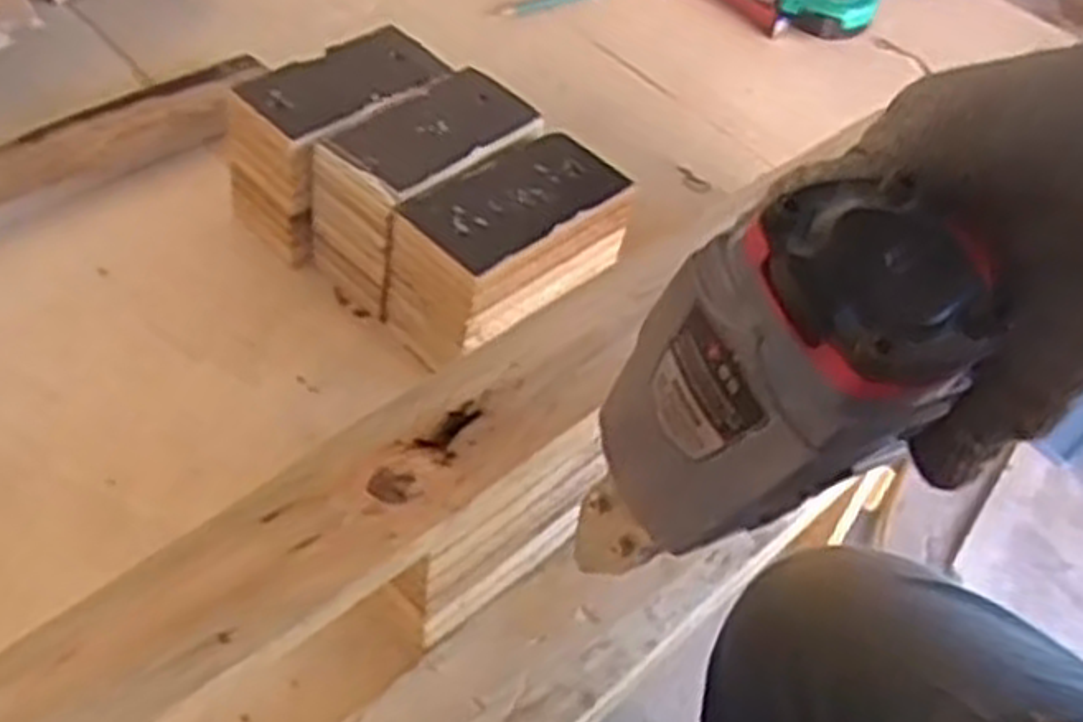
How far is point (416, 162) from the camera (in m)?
0.622
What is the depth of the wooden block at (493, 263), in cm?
63.0
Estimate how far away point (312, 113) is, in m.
0.637
